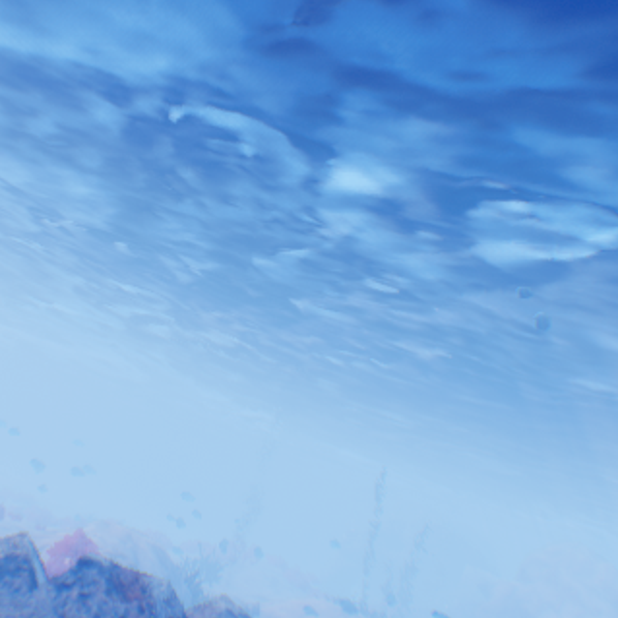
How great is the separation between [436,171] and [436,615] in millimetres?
13401

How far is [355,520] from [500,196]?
51311 millimetres

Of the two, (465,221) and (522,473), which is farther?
(522,473)

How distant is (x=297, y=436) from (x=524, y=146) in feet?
190

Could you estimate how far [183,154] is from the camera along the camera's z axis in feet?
49.3

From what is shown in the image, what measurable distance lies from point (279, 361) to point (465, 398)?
9.69 metres

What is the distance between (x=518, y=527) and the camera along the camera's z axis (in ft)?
263

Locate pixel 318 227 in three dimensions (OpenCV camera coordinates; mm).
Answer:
(163, -2306, 17139)

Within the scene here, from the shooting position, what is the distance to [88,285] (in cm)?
3170

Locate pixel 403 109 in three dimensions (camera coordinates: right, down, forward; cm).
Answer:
(165, -367, 1138)

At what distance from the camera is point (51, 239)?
2547cm

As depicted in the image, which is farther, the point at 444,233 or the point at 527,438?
the point at 527,438

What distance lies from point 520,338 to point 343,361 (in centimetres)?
1085

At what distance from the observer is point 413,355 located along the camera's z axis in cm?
2630

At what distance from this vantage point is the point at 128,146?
50.3ft

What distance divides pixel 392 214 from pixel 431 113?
4.20m

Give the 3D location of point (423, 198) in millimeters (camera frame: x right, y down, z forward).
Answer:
(2414, -2543, 14287)

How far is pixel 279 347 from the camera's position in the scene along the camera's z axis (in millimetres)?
31925

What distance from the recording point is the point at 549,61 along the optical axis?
9556 millimetres

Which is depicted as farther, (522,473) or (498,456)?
(522,473)

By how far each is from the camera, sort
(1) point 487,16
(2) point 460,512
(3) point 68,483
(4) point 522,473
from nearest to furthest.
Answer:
(1) point 487,16 → (4) point 522,473 → (3) point 68,483 → (2) point 460,512

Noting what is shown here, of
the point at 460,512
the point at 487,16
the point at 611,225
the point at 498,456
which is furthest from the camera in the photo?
the point at 460,512

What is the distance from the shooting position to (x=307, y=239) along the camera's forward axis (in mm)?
18101
